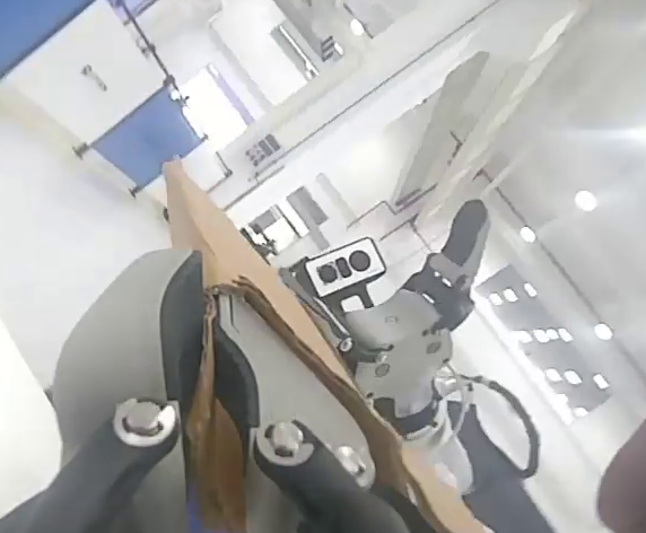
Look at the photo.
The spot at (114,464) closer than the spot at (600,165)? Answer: Yep
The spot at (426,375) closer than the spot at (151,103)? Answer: Yep
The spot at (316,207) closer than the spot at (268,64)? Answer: Nope
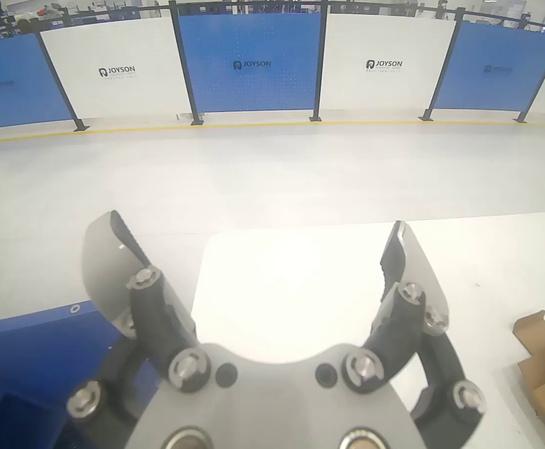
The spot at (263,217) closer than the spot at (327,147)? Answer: Yep
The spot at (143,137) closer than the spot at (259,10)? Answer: Nope
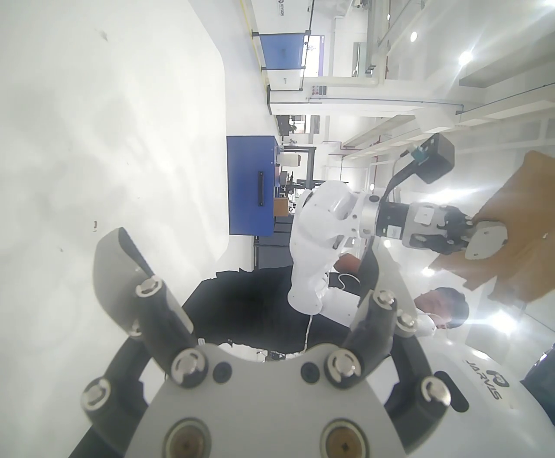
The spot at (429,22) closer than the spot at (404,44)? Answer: Yep
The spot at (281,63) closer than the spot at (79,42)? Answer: Nope
